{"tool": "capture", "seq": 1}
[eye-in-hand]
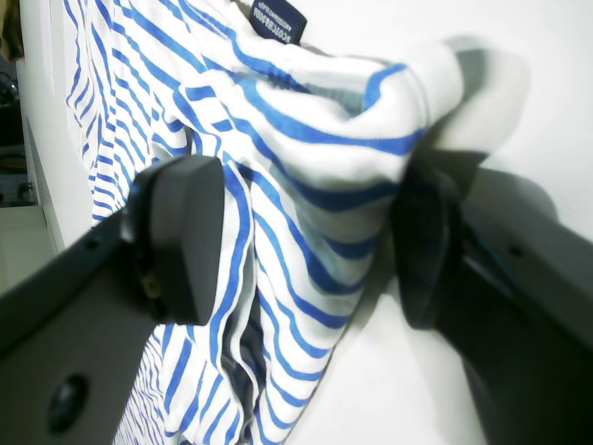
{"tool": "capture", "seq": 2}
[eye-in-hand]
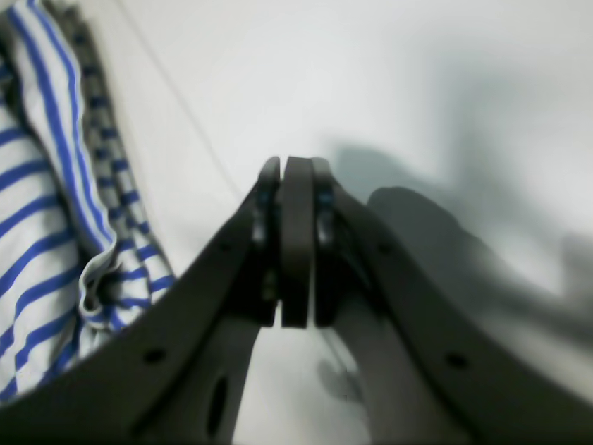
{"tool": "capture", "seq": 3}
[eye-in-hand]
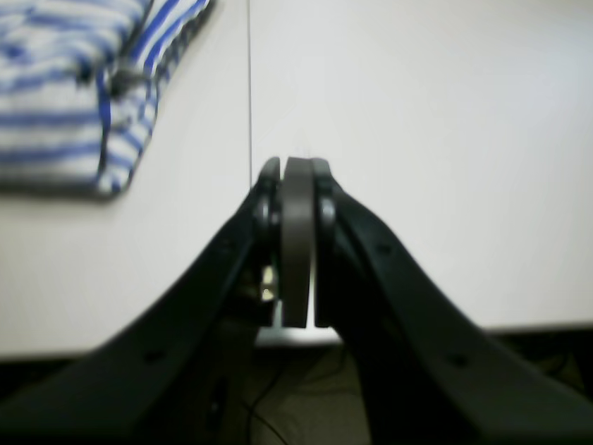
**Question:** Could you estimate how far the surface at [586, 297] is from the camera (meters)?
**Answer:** 0.207 m

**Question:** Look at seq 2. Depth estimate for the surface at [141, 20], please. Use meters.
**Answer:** 0.196 m

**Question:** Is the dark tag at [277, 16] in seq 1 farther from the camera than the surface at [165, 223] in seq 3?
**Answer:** nope

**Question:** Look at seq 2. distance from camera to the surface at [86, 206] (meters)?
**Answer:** 0.209 m

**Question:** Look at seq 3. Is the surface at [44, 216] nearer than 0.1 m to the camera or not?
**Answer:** nope

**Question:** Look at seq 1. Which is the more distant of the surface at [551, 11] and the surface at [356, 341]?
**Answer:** the surface at [356, 341]

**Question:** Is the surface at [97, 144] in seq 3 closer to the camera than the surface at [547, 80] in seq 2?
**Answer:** nope

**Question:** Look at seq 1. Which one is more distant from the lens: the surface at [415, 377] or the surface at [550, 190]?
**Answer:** the surface at [415, 377]

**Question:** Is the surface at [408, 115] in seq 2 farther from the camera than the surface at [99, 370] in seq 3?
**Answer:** yep

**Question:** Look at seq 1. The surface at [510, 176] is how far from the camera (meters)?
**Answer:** 0.076 m

